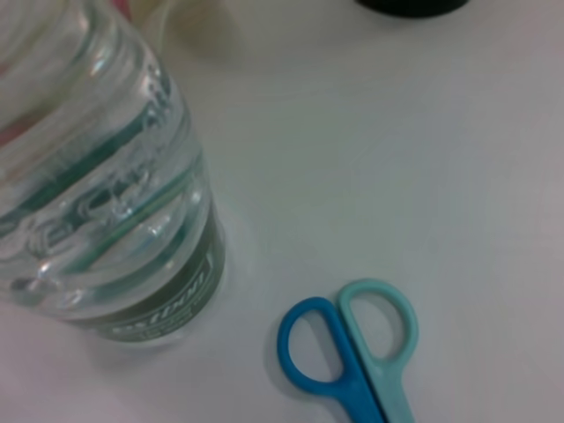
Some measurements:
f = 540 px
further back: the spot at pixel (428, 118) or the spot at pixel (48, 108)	The spot at pixel (428, 118)
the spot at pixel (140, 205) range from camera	0.109 metres
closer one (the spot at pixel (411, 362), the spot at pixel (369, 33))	The spot at pixel (411, 362)
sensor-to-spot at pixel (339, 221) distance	0.221 metres
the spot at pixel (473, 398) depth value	0.199 metres
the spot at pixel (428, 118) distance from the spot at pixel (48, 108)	0.183 metres
